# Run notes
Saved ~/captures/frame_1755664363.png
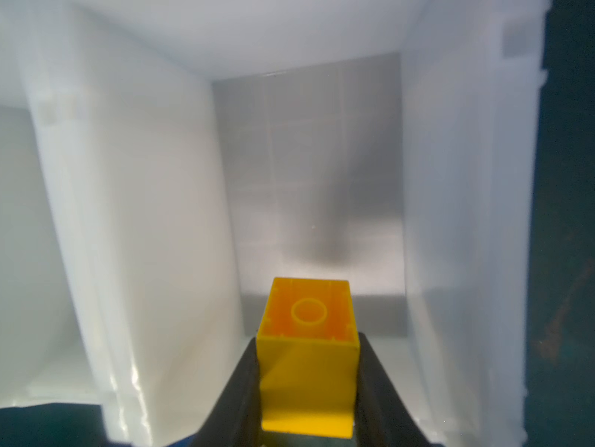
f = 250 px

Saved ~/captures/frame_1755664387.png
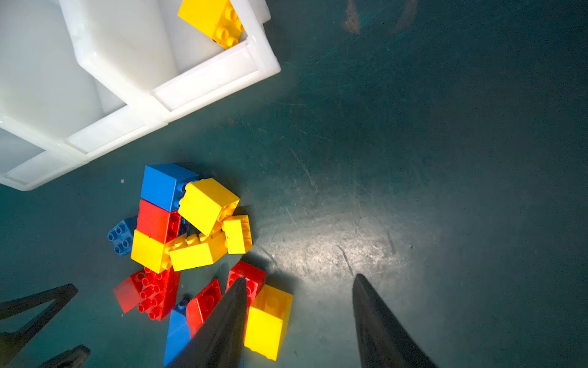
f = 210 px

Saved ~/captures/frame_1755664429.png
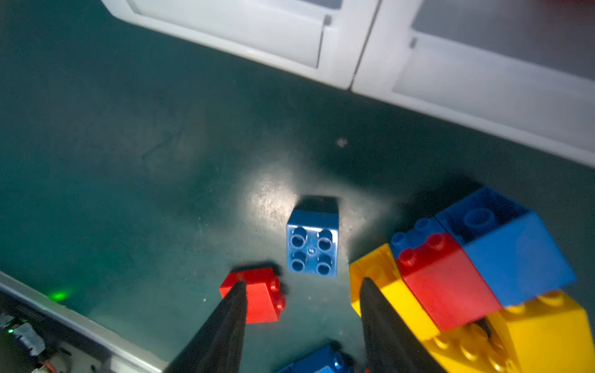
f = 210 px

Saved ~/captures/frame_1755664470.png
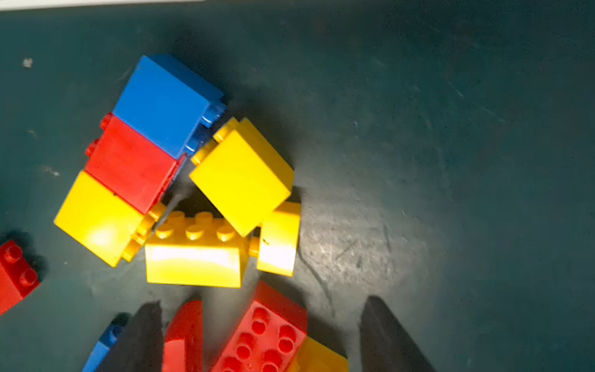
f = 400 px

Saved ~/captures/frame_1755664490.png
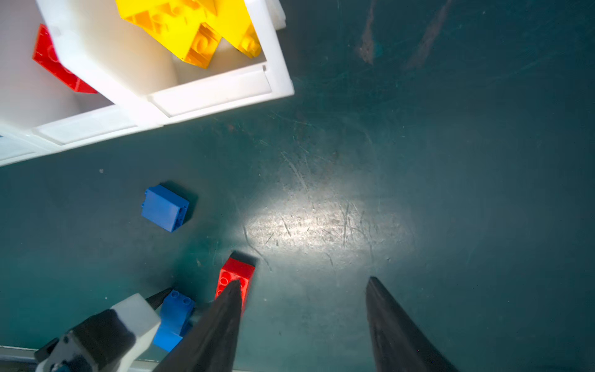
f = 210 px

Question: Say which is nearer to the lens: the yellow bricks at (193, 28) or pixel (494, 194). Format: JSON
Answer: {"value": "yellow bricks at (193, 28)"}

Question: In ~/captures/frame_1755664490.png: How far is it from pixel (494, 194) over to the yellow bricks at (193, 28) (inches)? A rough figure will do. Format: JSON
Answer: {"value_in": 11}

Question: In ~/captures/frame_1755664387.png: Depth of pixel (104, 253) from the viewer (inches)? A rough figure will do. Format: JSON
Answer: {"value_in": 11}

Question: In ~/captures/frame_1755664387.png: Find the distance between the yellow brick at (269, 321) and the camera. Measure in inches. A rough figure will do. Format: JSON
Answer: {"value_in": 7}

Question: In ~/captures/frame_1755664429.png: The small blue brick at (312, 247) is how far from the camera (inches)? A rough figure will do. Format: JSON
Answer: {"value_in": 5}

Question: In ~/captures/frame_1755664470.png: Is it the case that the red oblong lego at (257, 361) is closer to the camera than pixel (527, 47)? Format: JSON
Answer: {"value": false}

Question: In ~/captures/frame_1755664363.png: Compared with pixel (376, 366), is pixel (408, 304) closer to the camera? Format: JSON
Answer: {"value": false}

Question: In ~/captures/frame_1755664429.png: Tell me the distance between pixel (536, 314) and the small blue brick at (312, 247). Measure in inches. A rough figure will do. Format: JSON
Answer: {"value_in": 5}

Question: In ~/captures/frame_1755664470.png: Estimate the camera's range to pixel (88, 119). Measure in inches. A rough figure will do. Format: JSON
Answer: {"value_in": 8}

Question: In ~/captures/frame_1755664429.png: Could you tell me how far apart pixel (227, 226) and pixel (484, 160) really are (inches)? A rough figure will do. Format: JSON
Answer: {"value_in": 7}

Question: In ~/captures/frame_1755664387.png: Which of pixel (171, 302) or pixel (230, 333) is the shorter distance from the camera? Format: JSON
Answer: {"value": "pixel (230, 333)"}

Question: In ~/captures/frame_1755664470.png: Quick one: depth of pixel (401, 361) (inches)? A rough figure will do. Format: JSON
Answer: {"value_in": 3}

